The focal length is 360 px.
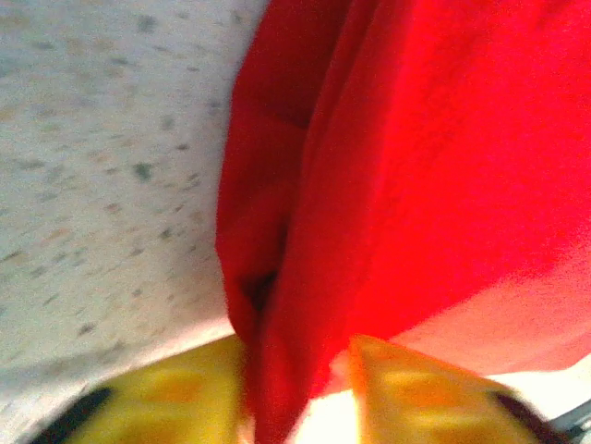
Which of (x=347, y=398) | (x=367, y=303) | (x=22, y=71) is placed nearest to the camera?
(x=22, y=71)

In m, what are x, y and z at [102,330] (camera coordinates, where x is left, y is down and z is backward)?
(0.047, 0.026, -0.086)

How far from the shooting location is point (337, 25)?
0.077 meters

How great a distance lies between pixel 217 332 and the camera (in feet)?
0.342

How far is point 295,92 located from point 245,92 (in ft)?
0.037

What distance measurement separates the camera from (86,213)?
2.94 inches

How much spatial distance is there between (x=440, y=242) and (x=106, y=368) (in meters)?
0.100

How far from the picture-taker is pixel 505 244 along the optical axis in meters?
0.119

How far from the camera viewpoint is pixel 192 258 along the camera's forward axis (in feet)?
0.299

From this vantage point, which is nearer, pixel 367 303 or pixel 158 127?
pixel 158 127

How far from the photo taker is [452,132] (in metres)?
0.095

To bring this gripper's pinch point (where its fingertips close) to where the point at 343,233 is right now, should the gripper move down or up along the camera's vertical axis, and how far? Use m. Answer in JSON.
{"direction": "up", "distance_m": 0.032}

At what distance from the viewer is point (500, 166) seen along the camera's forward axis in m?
0.106

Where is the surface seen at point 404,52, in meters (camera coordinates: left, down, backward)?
(-0.023, -0.036, -0.075)

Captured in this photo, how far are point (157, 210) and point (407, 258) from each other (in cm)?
7.1

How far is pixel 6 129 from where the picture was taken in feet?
0.207

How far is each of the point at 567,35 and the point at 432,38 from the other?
44mm

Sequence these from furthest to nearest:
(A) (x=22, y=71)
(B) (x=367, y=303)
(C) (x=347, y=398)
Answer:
(C) (x=347, y=398) → (B) (x=367, y=303) → (A) (x=22, y=71)

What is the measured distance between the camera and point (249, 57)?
0.079 m

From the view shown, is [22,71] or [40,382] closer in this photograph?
[22,71]

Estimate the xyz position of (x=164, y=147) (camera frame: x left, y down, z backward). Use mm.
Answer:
(28, -16, -78)

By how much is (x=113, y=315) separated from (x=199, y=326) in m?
0.023

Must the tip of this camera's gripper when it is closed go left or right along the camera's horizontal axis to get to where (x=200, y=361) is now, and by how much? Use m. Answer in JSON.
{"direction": "left", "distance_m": 0.021}

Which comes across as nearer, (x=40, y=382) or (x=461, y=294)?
(x=40, y=382)

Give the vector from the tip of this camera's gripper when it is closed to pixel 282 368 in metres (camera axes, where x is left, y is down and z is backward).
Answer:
(0.004, -0.002, 0.015)

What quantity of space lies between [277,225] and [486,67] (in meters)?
0.066

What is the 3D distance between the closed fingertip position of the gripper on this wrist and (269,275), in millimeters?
24
